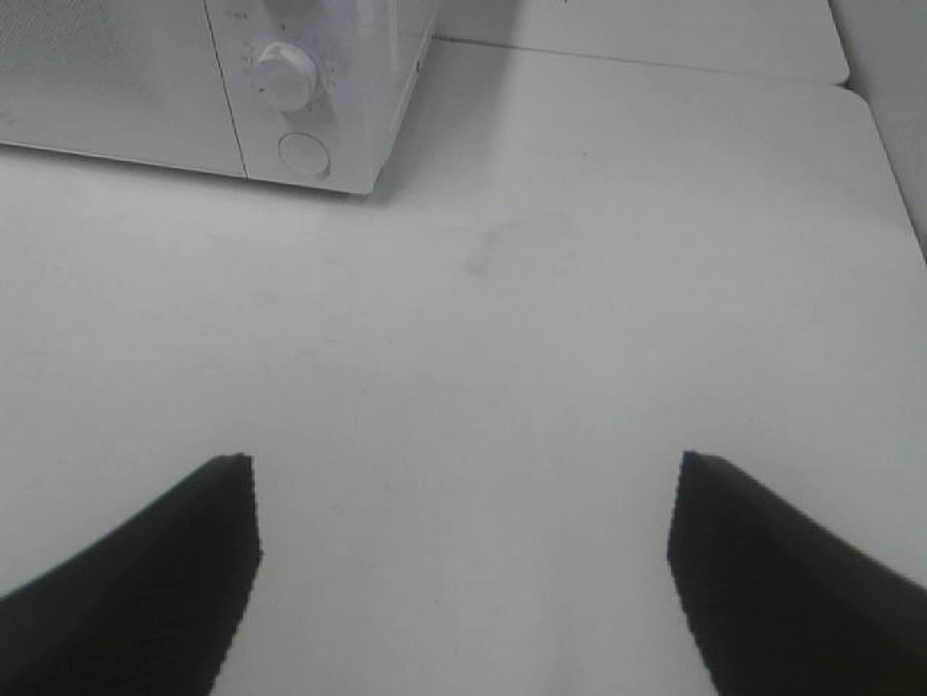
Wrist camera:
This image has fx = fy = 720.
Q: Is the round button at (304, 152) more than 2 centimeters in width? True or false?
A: true
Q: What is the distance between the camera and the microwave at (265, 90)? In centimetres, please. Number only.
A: 43.2
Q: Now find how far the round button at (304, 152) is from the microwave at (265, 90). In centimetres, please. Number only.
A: 5.8
